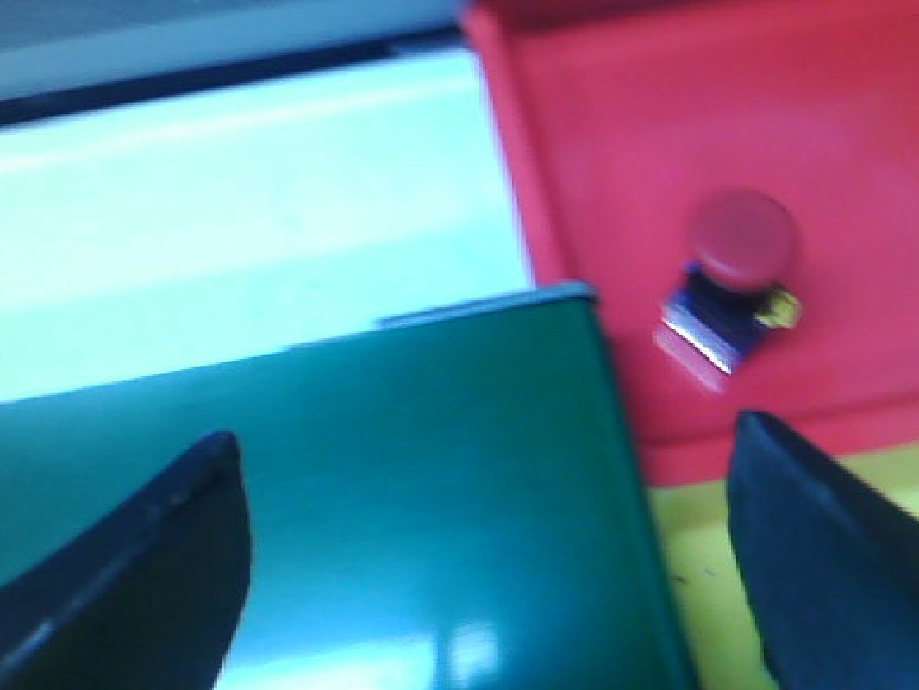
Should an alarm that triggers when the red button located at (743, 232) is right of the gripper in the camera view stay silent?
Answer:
no
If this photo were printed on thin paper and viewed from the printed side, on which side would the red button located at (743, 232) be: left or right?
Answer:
right
